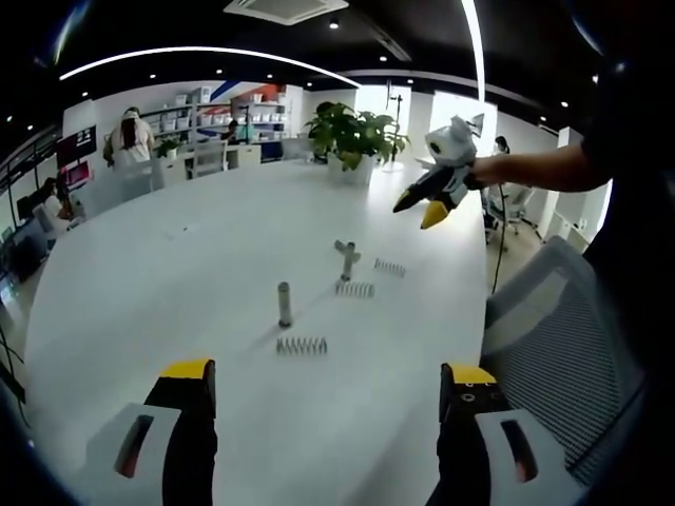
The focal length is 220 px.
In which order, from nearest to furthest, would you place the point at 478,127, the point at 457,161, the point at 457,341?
the point at 457,341, the point at 457,161, the point at 478,127

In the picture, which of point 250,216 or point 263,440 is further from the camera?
point 250,216

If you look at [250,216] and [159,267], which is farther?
[250,216]

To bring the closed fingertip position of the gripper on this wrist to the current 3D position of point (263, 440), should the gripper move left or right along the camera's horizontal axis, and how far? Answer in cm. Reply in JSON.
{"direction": "left", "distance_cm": 6.1}

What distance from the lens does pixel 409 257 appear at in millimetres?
398

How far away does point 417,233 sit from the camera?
1.626ft

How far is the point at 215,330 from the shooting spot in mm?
225

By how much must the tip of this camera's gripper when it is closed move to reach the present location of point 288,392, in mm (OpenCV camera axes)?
(-44, 61, 62)

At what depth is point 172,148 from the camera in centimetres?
218.5

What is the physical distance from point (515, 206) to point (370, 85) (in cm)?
472.2

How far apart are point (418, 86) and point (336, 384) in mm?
6001

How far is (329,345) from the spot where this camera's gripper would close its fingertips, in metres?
0.12

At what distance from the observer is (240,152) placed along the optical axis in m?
2.55

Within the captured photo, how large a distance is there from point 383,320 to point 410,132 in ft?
18.17

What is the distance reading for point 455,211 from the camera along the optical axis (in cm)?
70.8

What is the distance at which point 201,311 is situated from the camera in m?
0.24

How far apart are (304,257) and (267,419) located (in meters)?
0.26

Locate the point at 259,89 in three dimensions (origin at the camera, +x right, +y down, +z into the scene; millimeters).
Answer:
(-1874, -4460, 4216)

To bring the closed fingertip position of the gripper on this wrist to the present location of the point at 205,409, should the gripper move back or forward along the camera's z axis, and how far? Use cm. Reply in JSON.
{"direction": "back", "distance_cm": 5.7}

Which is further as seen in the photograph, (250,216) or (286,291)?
(250,216)

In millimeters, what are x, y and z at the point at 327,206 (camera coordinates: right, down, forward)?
(-15, -155, 598)

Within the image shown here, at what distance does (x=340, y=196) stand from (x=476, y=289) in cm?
49.0

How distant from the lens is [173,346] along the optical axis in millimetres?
193

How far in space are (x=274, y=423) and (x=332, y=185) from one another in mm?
791

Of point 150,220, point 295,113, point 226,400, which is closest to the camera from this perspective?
point 226,400

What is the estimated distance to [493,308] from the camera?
0.29 metres

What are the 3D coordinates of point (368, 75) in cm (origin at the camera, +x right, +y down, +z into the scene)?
(92.5, -488.1, 423.4)
